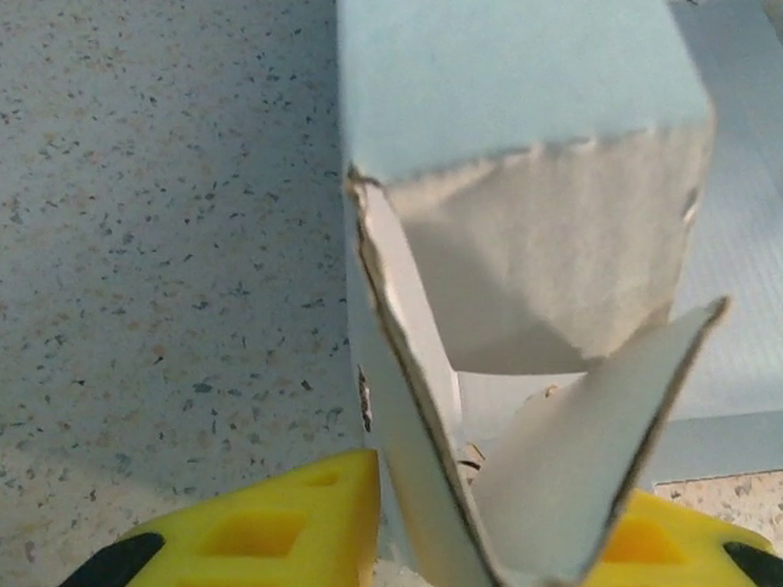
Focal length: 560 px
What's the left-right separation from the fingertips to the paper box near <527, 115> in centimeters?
0.7 cm right.

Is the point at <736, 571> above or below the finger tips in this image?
Below.

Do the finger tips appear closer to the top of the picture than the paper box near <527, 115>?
No.

